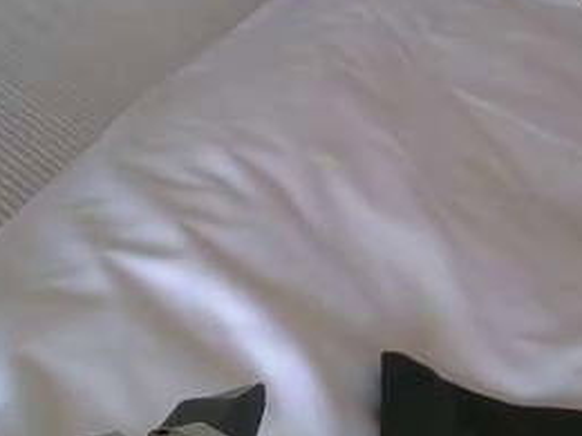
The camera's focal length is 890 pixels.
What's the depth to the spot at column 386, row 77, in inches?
Somewhere near 25 in.
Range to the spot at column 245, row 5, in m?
That's 1.08 m.
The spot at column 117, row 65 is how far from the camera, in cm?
Depth: 81 cm.
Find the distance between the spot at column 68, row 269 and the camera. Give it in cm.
35 cm.
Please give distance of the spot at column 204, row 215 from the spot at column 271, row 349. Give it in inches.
About 3 in, straight-line.
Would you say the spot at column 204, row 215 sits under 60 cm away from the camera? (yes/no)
yes
